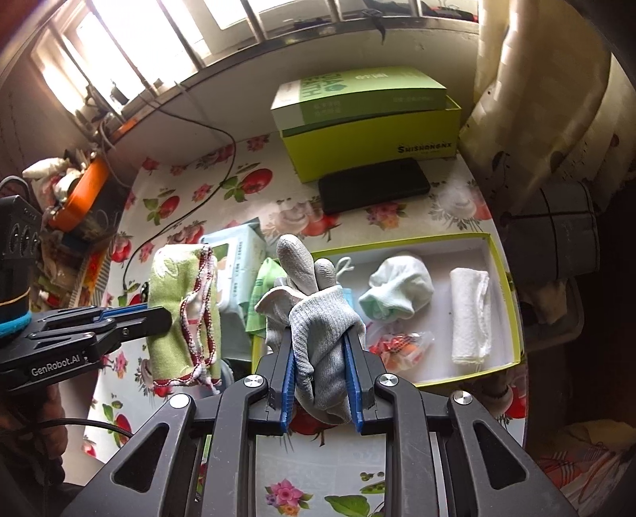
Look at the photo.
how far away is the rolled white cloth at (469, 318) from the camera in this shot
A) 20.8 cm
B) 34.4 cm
A)
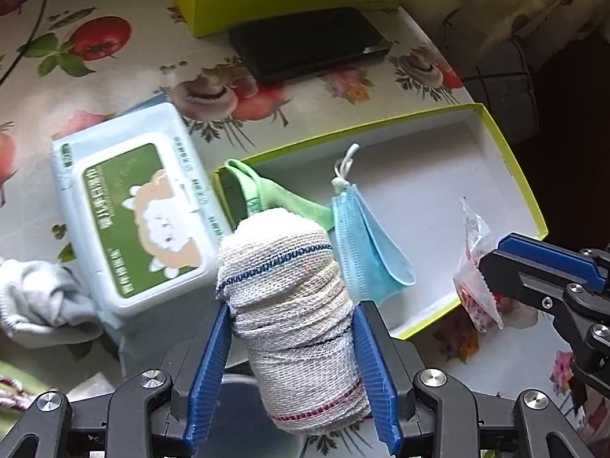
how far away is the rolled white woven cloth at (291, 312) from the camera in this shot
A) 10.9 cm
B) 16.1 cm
A)
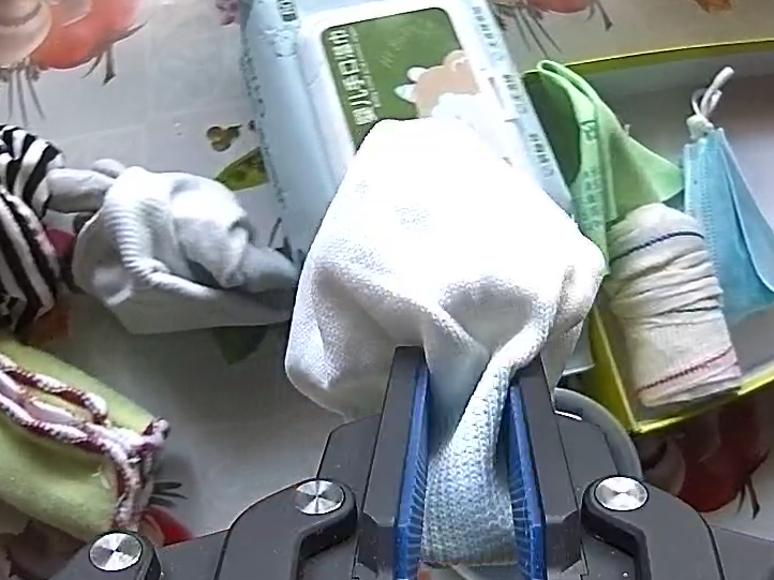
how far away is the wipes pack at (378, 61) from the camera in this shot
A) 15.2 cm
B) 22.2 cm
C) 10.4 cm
B)
